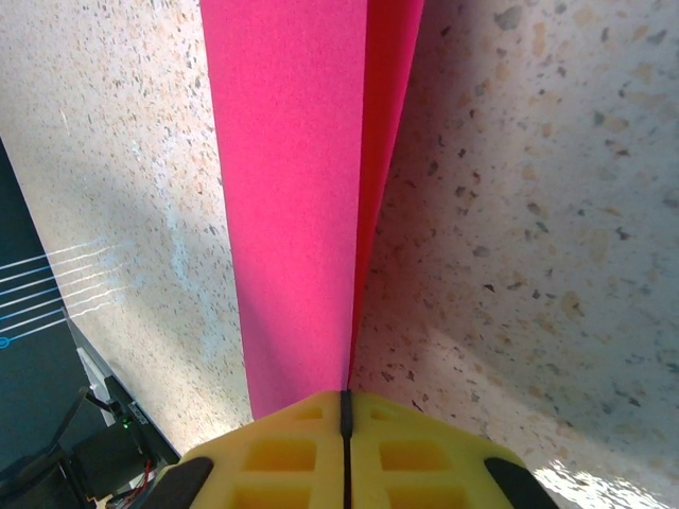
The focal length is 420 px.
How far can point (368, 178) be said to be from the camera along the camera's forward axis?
8.8cm

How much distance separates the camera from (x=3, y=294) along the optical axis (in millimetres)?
590

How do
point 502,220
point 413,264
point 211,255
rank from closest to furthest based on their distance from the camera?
point 502,220 < point 413,264 < point 211,255

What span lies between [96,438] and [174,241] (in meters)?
0.33

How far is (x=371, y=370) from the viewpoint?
12.9cm

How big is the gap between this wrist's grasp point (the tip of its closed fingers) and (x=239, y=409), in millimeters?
155

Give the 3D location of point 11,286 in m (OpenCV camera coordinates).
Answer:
(-0.475, 0.040, 0.592)

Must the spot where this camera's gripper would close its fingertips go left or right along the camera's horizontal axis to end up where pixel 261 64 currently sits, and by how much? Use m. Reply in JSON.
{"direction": "left", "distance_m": 0.023}

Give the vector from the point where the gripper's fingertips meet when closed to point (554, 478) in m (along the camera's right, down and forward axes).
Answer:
(0.047, 0.016, 0.001)

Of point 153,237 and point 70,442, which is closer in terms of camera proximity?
point 153,237

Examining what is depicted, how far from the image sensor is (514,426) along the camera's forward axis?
0.319 feet

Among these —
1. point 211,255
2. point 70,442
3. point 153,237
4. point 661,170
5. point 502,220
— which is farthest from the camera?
point 70,442

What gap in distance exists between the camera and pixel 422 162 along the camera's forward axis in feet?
0.30

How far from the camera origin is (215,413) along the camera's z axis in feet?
0.86

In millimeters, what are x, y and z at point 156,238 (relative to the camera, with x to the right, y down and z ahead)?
(-103, -12, 230)

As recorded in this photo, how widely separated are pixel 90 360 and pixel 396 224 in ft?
2.20

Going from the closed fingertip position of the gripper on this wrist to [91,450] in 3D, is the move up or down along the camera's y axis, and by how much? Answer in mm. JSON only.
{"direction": "down", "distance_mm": 157}

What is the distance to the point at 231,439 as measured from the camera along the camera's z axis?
0.220 feet

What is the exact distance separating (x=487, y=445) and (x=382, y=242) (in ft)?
0.18

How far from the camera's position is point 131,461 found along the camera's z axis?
1.394ft

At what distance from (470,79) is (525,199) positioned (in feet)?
0.08

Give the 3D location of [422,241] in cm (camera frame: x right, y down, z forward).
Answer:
(1.9, -0.4, 9.8)

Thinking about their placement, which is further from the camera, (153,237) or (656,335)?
(153,237)

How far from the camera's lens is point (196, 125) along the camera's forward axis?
6.15 inches

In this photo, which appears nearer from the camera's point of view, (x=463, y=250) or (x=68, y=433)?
(x=463, y=250)

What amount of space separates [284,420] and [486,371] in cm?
5.0

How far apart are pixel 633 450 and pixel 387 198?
0.236 feet
